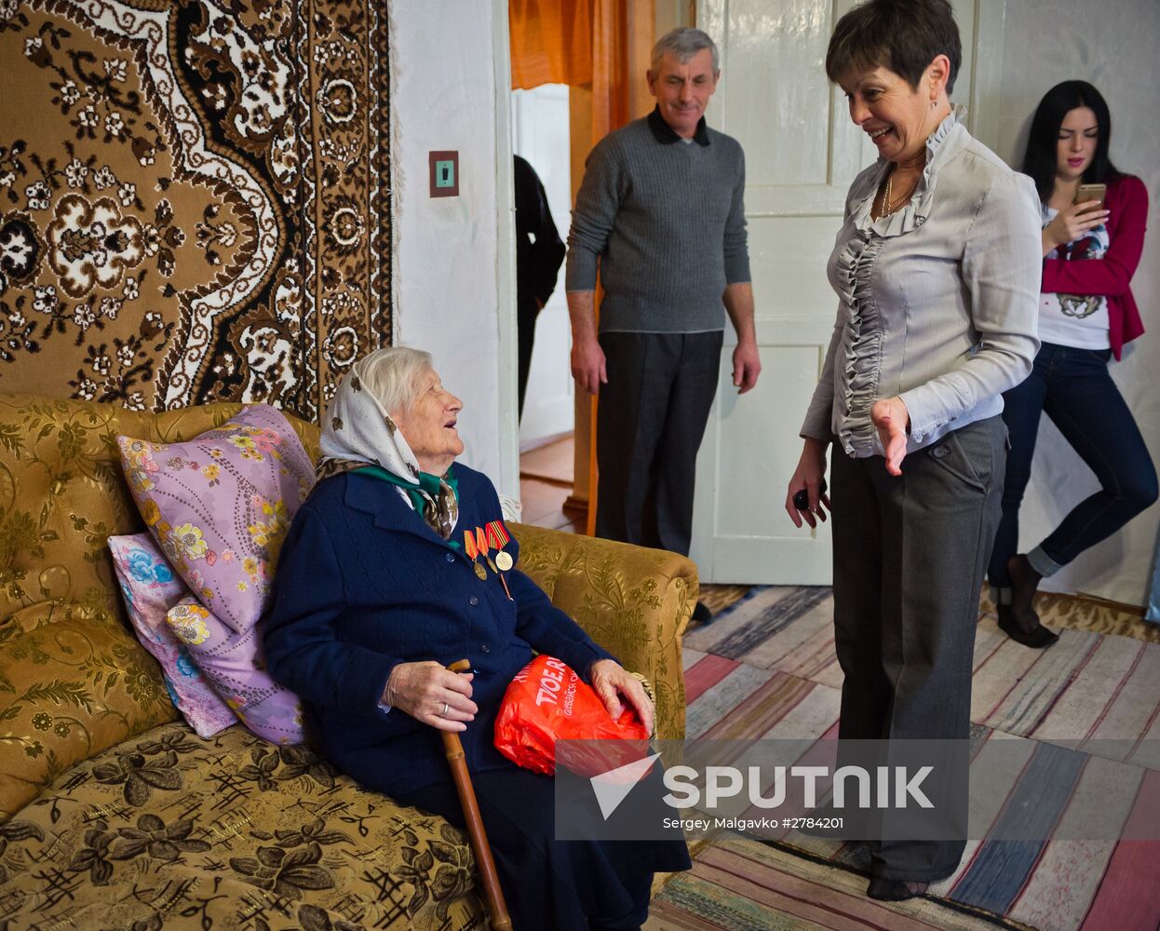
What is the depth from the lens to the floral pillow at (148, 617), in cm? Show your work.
Edges: (133, 534), (211, 738)
Real size parallel to the image plane ≈ 33.8 cm
Apparent size = √((211 − 133)² + (738 − 534)²) = 218 px
Focal length ≈ 1060 px
Distance from the camera = focal length × real size ÷ apparent size = 1060 × 33.8 ÷ 218 = 164.3 cm
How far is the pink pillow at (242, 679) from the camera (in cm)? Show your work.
Edges: (190, 595), (296, 744)
Real size parallel to the image plane ≈ 27.7 cm
Apparent size = √((296 − 190)² + (744 − 595)²) = 183 px
Distance from the camera = focal length × real size ÷ apparent size = 1060 × 27.7 ÷ 183 = 160.4 cm
